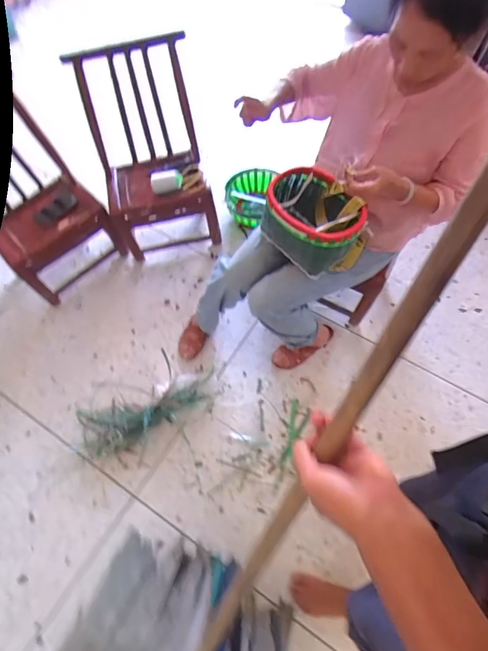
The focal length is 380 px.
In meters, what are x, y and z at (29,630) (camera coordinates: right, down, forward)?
(-0.612, 0.869, 1.072)

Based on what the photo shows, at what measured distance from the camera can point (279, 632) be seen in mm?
942

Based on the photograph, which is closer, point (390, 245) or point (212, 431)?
point (390, 245)

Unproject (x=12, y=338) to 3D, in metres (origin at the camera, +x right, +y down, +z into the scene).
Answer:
(-0.928, 0.054, 1.512)

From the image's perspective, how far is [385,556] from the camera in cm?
30.3

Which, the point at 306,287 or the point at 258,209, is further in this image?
the point at 258,209

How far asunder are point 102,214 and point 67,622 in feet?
4.303

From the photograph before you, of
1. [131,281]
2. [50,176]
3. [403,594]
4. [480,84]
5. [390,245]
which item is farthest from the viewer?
[50,176]

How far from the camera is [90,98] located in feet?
4.496

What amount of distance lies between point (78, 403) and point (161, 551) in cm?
56.1

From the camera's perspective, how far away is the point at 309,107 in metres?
1.160

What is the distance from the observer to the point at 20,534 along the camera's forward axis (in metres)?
1.179

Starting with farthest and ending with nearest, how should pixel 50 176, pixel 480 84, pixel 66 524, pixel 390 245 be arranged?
1. pixel 50 176
2. pixel 66 524
3. pixel 390 245
4. pixel 480 84

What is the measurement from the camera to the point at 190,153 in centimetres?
149.0

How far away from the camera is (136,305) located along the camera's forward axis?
4.860 feet

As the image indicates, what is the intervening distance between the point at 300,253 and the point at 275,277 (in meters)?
0.091

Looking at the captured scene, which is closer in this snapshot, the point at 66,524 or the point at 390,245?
the point at 390,245

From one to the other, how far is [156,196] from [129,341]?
1.833 ft

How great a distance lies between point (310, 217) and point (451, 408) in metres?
0.803

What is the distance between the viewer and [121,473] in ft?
4.035

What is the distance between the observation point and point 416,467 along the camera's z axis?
119.3 cm

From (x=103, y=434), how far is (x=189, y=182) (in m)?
0.953

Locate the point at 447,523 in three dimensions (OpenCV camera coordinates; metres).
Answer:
(0.228, 0.223, 0.423)
